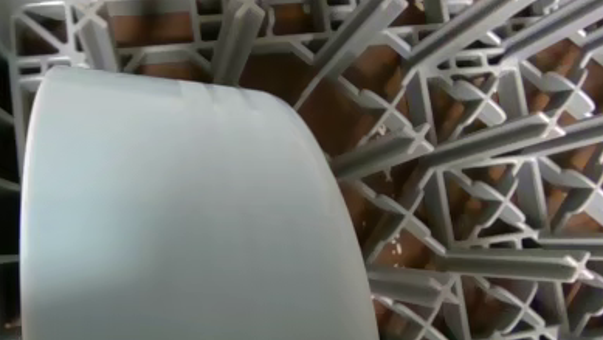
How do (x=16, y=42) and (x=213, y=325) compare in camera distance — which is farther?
(x=16, y=42)

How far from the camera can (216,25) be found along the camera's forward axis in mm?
249

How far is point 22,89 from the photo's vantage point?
8.69 inches

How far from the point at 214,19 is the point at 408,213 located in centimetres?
13.3

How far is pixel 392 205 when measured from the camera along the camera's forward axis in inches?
9.92

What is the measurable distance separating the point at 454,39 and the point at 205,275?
0.673 feet

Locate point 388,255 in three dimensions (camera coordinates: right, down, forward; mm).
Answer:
(45, 45, 270)

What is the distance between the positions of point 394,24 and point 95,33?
0.170 meters

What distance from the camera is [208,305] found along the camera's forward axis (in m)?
0.069

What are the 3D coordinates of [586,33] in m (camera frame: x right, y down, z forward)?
(0.158, -0.076, 0.307)

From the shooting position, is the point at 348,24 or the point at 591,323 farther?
the point at 591,323

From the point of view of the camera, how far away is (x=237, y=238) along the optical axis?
7.4 cm

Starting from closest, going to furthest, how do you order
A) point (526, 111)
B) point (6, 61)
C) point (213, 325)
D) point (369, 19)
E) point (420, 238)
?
point (213, 325) < point (369, 19) < point (6, 61) < point (420, 238) < point (526, 111)

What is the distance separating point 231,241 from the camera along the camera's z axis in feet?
0.242

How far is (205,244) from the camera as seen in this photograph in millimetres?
72

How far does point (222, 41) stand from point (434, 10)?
0.450 feet

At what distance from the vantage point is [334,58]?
24.0 cm

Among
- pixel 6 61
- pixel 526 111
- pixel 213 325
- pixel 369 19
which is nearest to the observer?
pixel 213 325

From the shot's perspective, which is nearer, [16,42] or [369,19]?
[369,19]

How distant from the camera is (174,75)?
24.5 cm

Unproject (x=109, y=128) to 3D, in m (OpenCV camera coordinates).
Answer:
(-0.031, -0.007, 0.078)

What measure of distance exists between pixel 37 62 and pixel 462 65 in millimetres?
219
